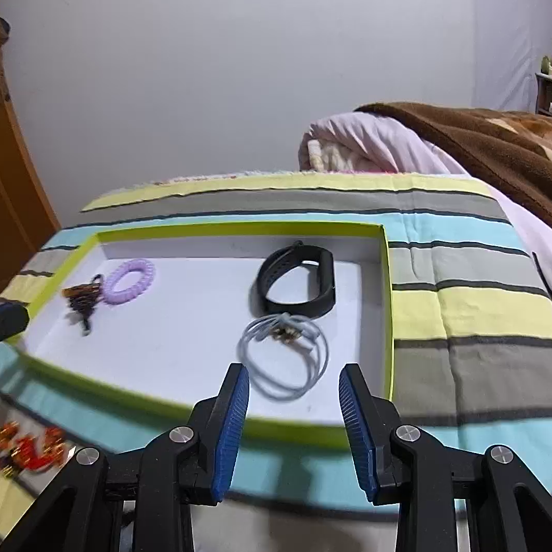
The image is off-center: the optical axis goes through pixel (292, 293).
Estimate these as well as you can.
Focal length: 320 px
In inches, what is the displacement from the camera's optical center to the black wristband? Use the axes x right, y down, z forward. -0.1, -1.0, 9.2
